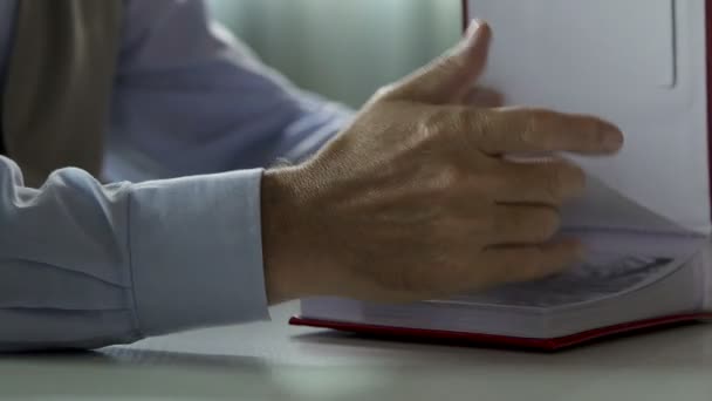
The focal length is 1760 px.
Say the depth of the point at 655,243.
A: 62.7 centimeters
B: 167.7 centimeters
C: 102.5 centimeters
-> C
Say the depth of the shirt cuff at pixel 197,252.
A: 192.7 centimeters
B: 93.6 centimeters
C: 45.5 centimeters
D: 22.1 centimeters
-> B
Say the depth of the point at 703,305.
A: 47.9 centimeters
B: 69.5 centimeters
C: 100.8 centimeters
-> C
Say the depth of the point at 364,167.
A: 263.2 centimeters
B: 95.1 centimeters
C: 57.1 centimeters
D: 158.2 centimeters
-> B
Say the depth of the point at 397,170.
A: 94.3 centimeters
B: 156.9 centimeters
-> A
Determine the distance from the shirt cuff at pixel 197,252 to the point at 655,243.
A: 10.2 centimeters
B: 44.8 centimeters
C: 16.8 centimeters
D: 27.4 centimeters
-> D
